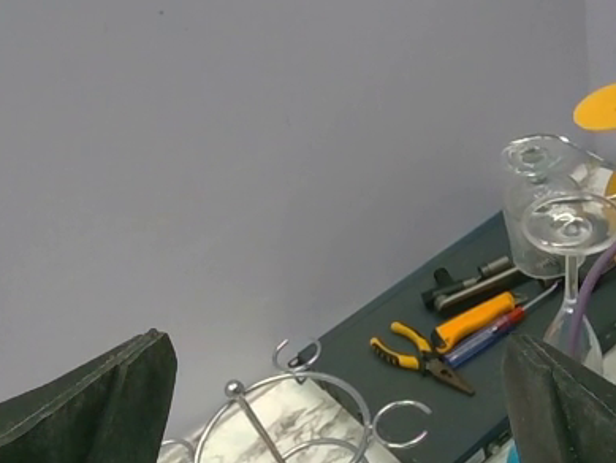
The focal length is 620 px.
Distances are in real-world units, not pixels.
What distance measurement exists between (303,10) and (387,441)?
0.508m

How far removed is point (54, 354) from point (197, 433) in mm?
233

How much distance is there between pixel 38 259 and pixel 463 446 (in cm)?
49.7

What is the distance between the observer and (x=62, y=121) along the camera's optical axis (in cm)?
66.0

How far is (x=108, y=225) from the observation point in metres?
0.714

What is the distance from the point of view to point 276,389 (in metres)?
0.869

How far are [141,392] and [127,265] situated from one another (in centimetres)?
63.5

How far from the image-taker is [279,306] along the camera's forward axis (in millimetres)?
862

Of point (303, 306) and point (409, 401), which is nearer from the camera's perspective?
point (409, 401)

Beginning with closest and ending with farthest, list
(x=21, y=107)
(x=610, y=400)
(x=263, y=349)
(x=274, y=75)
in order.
(x=610, y=400), (x=21, y=107), (x=274, y=75), (x=263, y=349)

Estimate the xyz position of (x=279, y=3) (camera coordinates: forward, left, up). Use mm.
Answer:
(732, 31, 259)

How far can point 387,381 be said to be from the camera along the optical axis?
2.466 ft

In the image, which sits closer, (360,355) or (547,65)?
(360,355)

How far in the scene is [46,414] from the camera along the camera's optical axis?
0.095m

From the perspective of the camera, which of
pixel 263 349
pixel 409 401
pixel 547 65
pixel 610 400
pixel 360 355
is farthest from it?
pixel 547 65

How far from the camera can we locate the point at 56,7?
24.66 inches

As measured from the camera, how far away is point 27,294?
2.279 ft

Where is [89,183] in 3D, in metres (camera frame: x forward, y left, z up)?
(0.691, 0.232, 0.050)

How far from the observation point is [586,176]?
47.7 cm

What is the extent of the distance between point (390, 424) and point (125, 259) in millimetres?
359

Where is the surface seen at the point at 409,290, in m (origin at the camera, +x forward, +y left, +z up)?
(0.881, -0.146, -0.086)

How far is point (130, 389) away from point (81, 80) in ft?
1.953

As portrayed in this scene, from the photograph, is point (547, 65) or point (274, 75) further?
point (547, 65)
